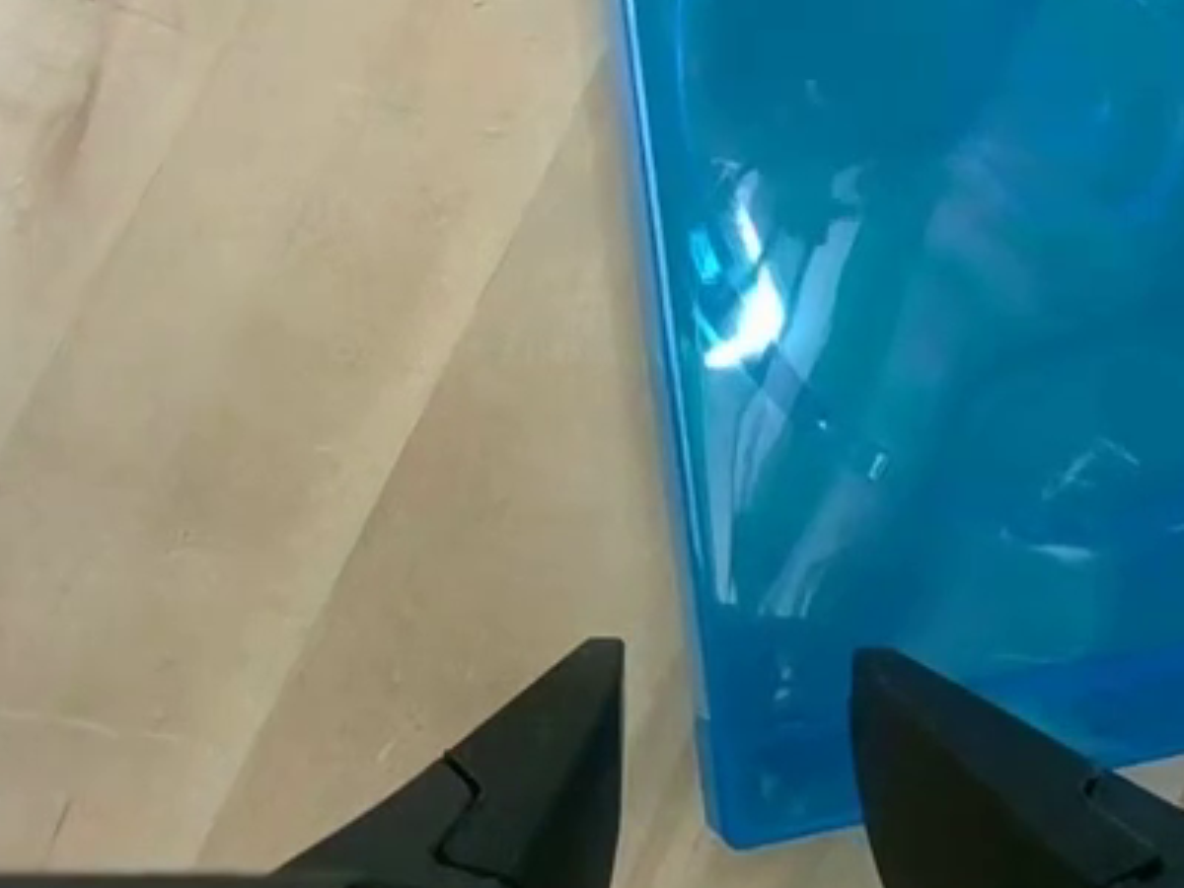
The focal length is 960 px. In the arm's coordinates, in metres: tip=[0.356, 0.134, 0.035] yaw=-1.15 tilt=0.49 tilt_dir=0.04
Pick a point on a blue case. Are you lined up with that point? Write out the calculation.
Blue case: pixel (1055, 238)
Where the gripper would land: (707, 681)
Offset right in the picture ≈ 0.053 m
Offset up in the picture ≈ 0.066 m
Picture right, in the arm's axes = (cos(yaw), sin(yaw)) = (cos(-1.15), sin(-1.15)) = (0.408, -0.913)
Picture up, in the arm's axes = (-sin(yaw), cos(yaw)) = (0.913, 0.408)
Move = offset right · picture right + offset up · picture up = 0.053 · (0.408, -0.913) + 0.066 · (0.913, 0.408) = (0.082, -0.021) m
New position = tip + move = (0.356, 0.134) + (0.082, -0.021) = (0.438, 0.113) m
Length of the move = √(0.082² + (-0.021)²) = 0.085 m
Lined up (within 0.02 m)? 0.085 ≥ 0.02, so no
